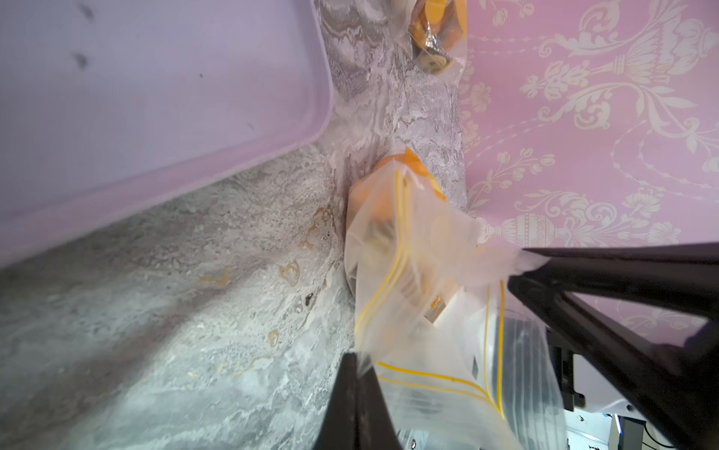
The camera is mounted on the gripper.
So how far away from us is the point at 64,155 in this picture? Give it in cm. 7.5 cm.
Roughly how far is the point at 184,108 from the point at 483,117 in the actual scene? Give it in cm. 55.6 cm.
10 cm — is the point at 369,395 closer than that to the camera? Yep.
